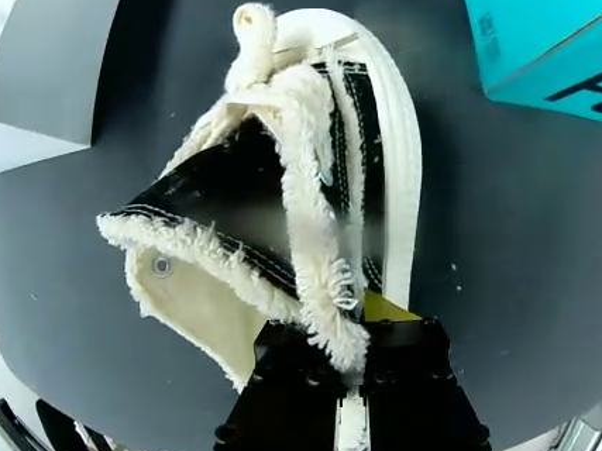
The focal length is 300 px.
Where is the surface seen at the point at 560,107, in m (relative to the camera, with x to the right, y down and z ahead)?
(0.232, -0.101, 0.177)

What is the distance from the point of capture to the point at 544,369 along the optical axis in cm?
21.1

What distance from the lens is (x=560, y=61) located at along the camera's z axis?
10.9 centimetres

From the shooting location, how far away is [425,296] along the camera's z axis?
21.6cm

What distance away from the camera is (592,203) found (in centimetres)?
19.2

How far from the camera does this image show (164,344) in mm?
241

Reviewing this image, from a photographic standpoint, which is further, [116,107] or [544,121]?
[116,107]

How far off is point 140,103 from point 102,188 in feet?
0.281

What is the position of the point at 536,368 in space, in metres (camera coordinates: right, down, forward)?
(0.231, 0.164, 0.212)

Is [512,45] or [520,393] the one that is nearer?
[512,45]

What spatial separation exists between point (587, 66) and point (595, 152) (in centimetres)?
15.3

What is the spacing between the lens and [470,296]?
0.697 ft

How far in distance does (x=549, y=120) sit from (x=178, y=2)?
0.384m

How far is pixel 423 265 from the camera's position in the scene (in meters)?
0.215

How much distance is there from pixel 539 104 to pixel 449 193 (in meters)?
0.125

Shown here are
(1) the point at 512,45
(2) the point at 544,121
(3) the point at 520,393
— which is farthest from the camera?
(3) the point at 520,393

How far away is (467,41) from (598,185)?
8.17 inches

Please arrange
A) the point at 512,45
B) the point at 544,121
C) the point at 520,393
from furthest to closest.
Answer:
the point at 520,393, the point at 544,121, the point at 512,45

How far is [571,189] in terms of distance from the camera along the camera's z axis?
7.66 inches

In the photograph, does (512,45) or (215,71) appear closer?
(512,45)

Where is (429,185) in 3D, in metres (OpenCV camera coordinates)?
(0.097, -0.029, 0.210)

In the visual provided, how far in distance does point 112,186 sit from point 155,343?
0.146 metres

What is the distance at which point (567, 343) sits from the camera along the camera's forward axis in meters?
0.207
